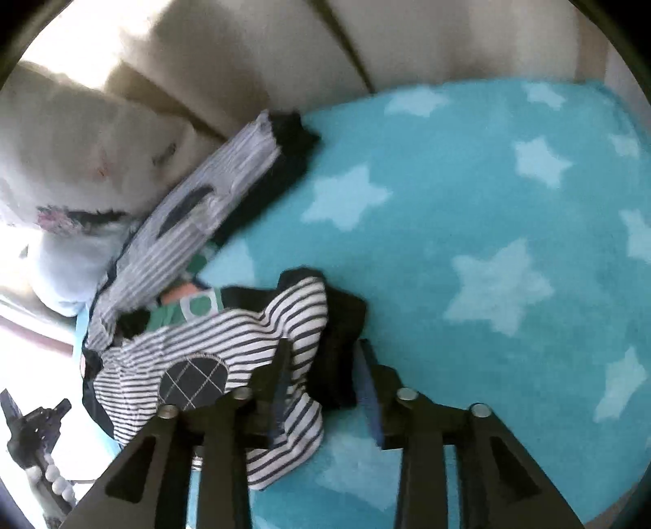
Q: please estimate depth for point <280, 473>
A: 10.9 centimetres
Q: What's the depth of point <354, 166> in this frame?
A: 16.7 centimetres
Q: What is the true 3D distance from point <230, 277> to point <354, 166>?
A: 12.6 centimetres
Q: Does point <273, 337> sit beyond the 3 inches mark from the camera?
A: yes
